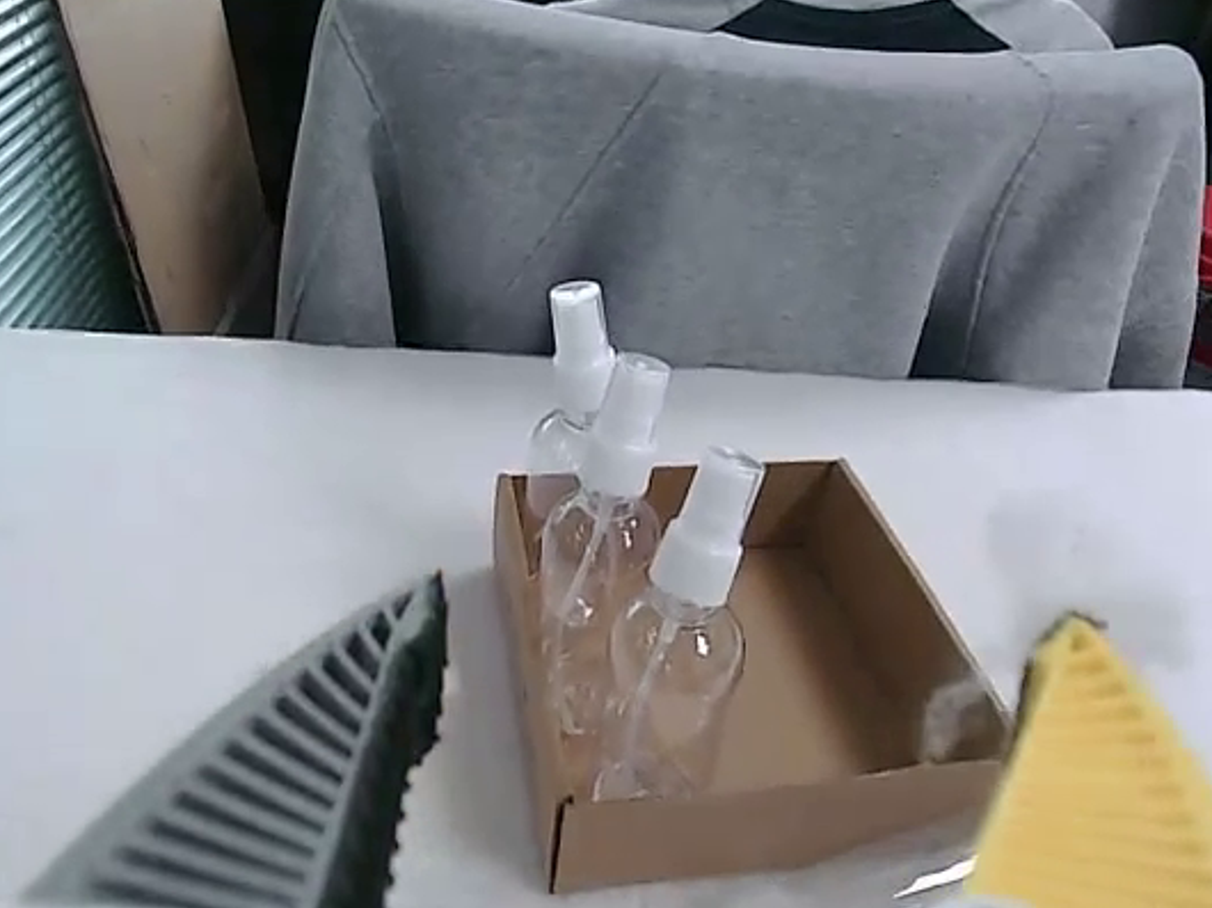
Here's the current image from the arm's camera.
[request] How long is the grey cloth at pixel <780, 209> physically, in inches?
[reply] 19.9in
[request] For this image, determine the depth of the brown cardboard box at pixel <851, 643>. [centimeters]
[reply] 42.3cm
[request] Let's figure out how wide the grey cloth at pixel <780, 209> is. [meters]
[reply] 0.176m
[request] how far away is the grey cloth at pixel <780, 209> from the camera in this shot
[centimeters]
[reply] 53.4cm
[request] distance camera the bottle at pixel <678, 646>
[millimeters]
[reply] 313mm
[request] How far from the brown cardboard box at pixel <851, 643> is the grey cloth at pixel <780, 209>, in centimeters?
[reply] 22.6cm
